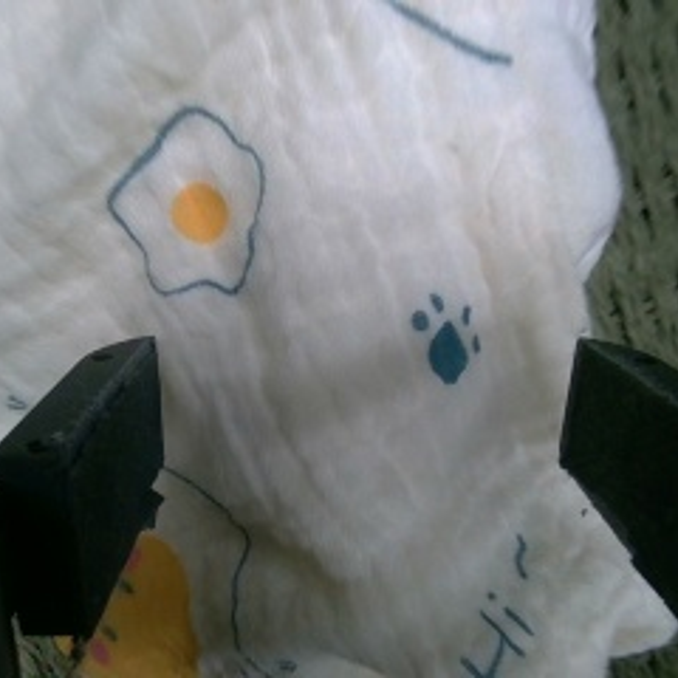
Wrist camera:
Question: What's the distance from my viewpoint to the fried egg (m)? Reply in plain English.
Answer: From where the picture was taken, the fried egg is about 0.10 metres away.

Question: Check whether the width of the fried egg is under 0.058 metres. Write 1 for yes and 0 for no.
Answer: 1

